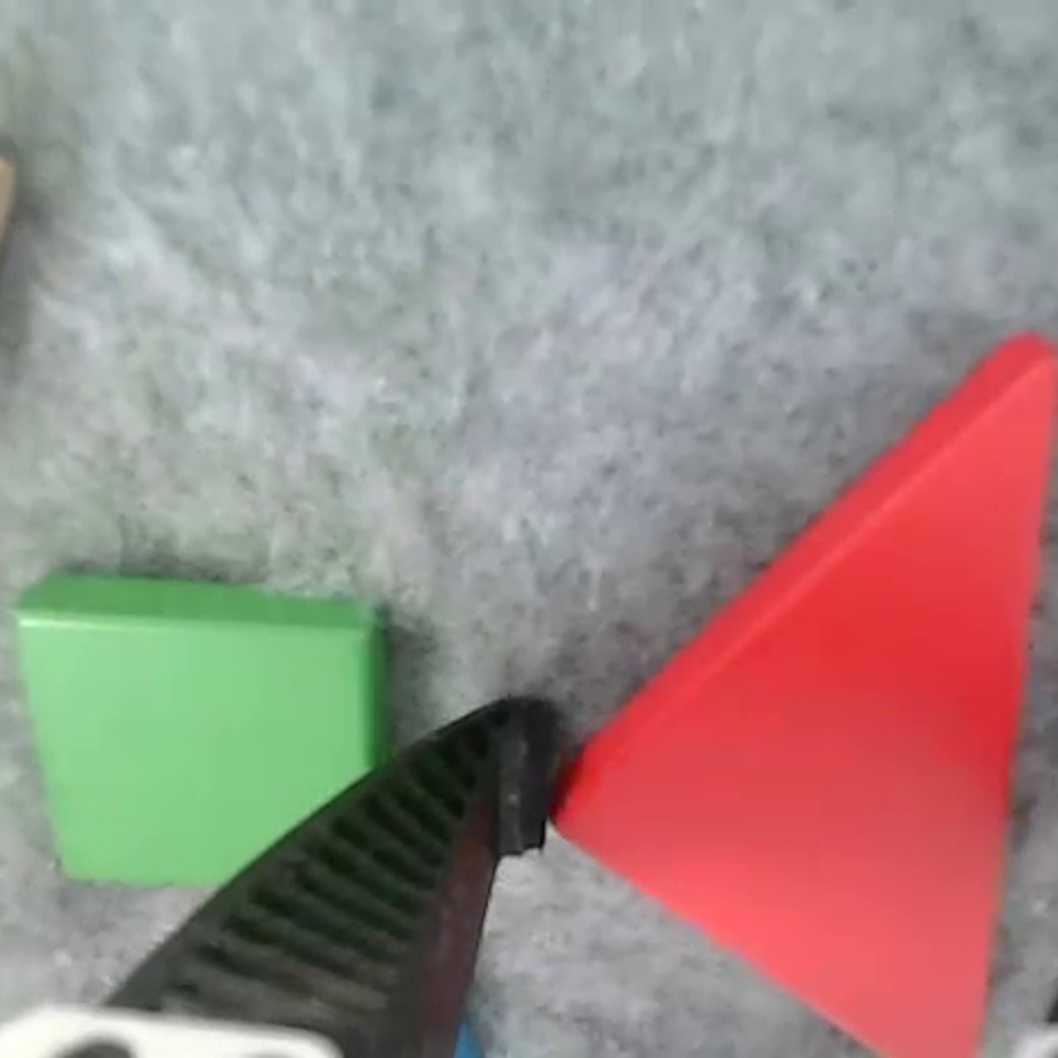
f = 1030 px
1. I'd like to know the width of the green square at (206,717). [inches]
I'd say 1.5 in.
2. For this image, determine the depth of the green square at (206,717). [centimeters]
Around 10.7 cm.
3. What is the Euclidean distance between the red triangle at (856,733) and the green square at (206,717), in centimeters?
Looks like 6.8 cm.
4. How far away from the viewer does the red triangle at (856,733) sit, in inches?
About 4.3 in from the camera.
